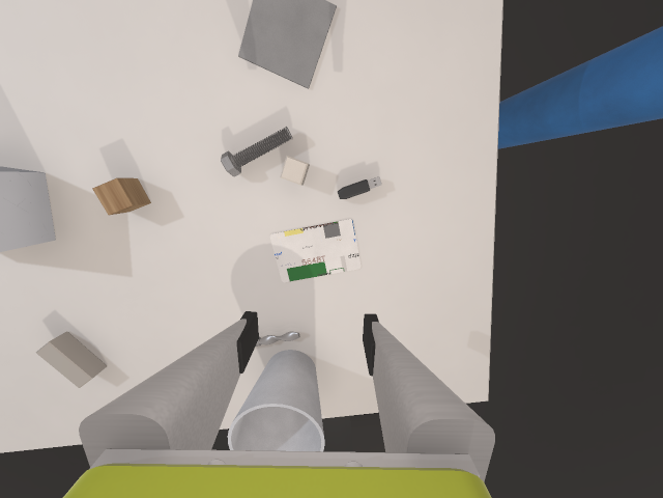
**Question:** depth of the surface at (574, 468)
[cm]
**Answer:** About 149.8 cm from the camera.

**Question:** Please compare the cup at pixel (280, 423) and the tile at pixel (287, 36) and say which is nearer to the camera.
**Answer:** the tile

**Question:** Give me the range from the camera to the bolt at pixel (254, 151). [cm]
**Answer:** Approximately 22.0 cm.

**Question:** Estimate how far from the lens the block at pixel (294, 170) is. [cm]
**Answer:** Around 21.8 cm.

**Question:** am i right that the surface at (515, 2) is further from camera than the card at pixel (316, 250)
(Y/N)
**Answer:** Y.

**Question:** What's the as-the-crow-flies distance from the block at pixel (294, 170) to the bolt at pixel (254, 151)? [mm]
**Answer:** 40 mm

